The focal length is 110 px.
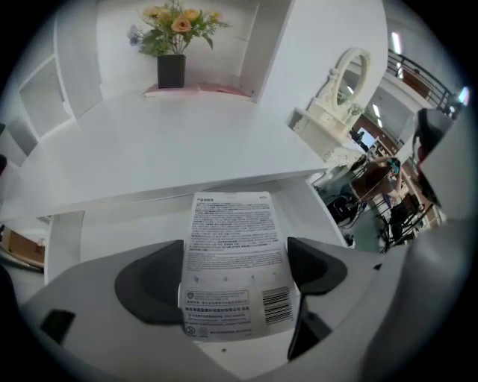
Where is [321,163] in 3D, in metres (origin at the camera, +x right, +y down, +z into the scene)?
(0.197, -0.060, 0.228)

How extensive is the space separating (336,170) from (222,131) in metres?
1.680

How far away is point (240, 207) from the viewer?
10.8cm

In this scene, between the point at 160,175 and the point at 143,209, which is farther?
the point at 143,209

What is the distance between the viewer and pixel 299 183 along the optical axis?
263 mm

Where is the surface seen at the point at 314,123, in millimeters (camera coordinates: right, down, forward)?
(525, -451, 629)

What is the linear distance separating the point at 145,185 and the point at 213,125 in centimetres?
16.5

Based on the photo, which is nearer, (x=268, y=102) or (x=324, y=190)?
(x=268, y=102)

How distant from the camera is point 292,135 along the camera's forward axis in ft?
0.896

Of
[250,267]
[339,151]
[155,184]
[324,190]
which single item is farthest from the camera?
[324,190]

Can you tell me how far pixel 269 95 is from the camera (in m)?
0.577

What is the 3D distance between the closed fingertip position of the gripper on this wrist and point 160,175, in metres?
0.121

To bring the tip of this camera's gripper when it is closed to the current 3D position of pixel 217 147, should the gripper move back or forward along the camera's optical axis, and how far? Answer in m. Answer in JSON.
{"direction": "forward", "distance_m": 0.058}

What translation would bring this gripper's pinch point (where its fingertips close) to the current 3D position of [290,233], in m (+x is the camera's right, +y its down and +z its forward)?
(0.119, 0.055, 0.136)

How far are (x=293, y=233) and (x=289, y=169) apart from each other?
6.48 inches

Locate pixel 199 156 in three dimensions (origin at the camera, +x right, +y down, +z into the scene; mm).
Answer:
(-53, -43, 148)

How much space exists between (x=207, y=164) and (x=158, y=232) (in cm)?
16.0

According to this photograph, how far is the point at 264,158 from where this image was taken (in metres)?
0.179

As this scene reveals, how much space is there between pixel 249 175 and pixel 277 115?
2.695 ft

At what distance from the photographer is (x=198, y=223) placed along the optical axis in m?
0.098

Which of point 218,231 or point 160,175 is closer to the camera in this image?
point 218,231

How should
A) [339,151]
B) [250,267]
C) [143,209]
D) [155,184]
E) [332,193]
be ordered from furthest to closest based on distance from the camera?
[332,193], [339,151], [143,209], [155,184], [250,267]

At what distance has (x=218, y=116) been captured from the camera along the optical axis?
235 millimetres

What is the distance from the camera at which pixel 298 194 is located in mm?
266

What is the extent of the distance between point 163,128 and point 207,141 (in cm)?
9.3

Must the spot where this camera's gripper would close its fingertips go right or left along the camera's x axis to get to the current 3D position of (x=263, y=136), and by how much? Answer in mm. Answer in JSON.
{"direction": "right", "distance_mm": 46}

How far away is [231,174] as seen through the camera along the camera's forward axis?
0.144 metres
